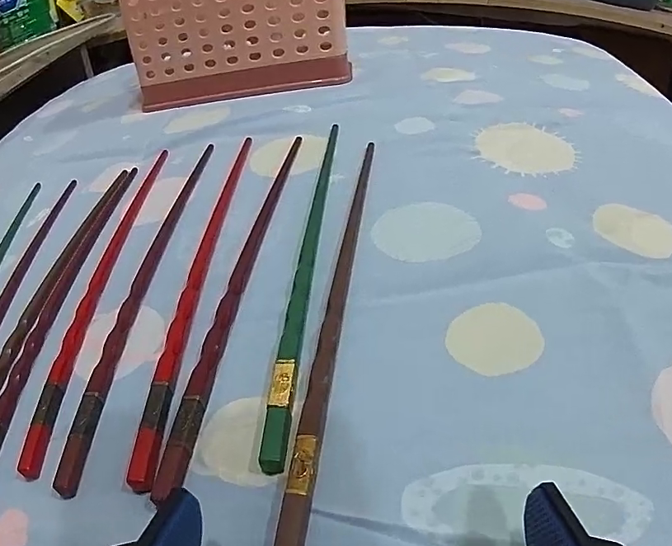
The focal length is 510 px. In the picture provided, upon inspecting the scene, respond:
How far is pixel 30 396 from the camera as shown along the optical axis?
178mm

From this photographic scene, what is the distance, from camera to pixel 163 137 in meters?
0.358

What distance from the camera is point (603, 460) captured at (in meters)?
0.132

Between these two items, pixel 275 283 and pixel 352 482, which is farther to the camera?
pixel 275 283

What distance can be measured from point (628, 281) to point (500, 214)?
0.226 feet

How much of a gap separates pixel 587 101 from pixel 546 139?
0.337 feet

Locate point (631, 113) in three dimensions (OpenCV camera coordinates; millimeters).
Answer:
(224, -135, 339)

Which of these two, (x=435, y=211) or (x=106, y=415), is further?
(x=435, y=211)

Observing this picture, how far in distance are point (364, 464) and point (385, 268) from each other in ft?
0.299

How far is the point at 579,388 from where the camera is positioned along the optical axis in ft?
0.505

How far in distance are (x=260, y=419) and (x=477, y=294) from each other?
0.312 ft

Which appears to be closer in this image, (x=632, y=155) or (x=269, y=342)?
(x=269, y=342)

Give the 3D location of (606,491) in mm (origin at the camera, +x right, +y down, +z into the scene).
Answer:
(79, 61, 124)

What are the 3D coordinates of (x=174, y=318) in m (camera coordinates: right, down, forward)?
(-0.065, 0.017, 0.199)

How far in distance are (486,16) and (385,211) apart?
598 mm

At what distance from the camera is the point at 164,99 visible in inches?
16.44

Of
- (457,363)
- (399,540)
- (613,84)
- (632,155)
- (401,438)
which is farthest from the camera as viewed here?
(613,84)

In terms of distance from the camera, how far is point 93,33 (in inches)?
25.04

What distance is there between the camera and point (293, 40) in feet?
1.269

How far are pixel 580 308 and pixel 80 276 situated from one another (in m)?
0.231

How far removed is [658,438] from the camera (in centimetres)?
13.5

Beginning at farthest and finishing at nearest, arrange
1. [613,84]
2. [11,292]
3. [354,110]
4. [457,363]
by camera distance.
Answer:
[613,84] > [354,110] > [11,292] > [457,363]

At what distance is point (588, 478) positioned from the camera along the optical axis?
0.422ft
